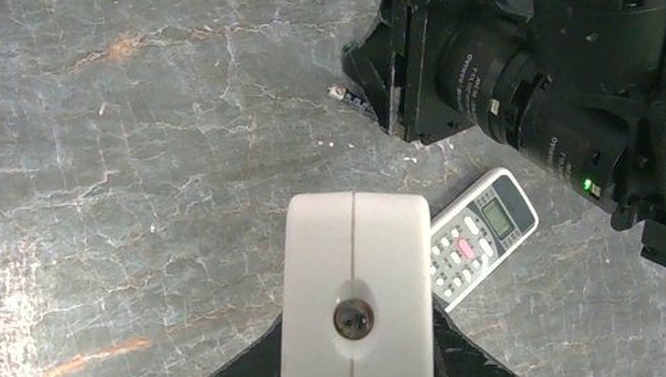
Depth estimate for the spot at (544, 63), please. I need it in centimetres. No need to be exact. 21 cm
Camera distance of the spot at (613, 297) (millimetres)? 451 mm
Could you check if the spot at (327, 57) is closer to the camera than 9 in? No
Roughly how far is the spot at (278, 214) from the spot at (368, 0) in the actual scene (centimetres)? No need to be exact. 16 cm
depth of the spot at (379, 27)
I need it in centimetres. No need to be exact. 33 cm
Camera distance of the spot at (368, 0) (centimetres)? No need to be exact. 40 cm
